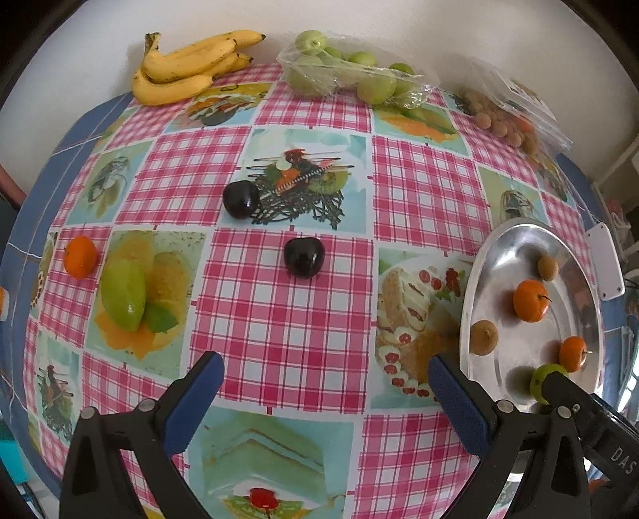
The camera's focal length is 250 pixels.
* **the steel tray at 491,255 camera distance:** 16 cm.
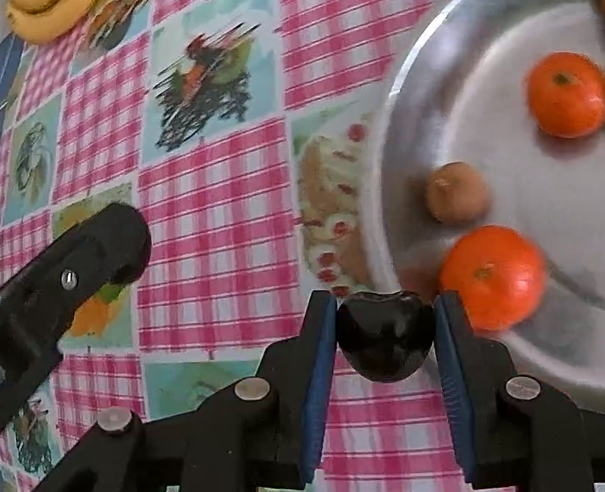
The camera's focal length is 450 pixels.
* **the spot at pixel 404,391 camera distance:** 19 cm.
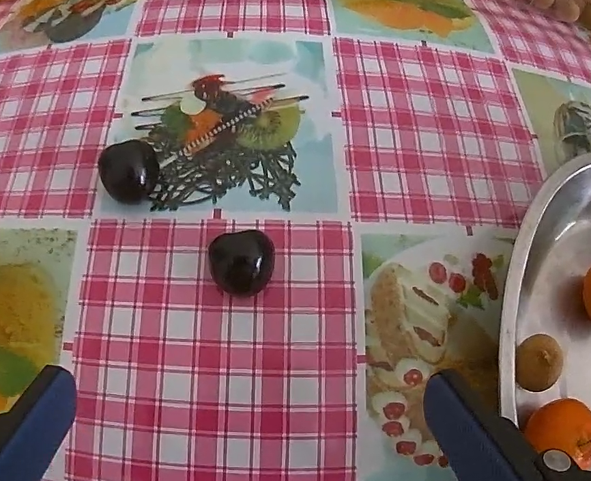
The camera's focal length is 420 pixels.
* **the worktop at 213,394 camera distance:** 16 cm.
